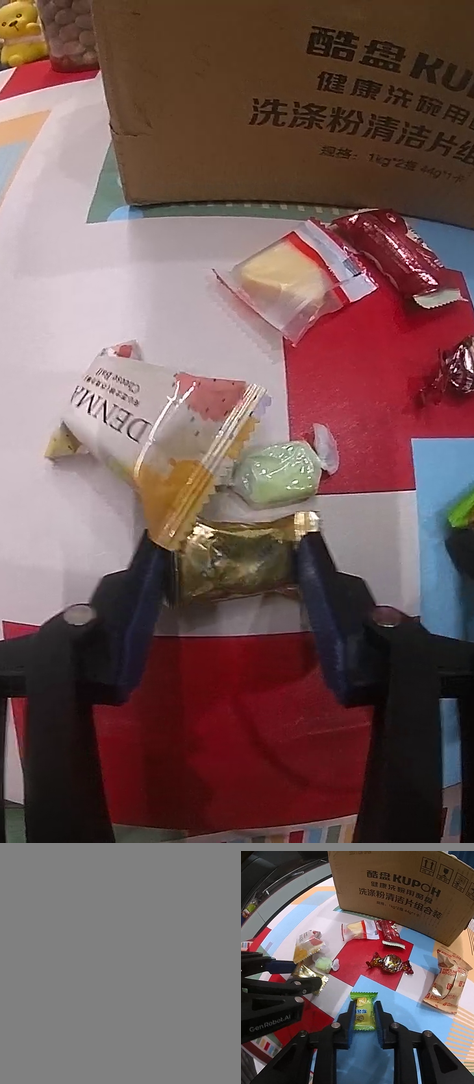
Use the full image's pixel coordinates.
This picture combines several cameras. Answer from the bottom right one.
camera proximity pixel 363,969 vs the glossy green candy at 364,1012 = glossy green candy at 364,1012
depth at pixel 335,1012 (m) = 0.13
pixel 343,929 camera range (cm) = 17
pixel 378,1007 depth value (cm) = 10
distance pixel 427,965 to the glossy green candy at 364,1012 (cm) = 11
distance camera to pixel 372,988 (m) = 0.14
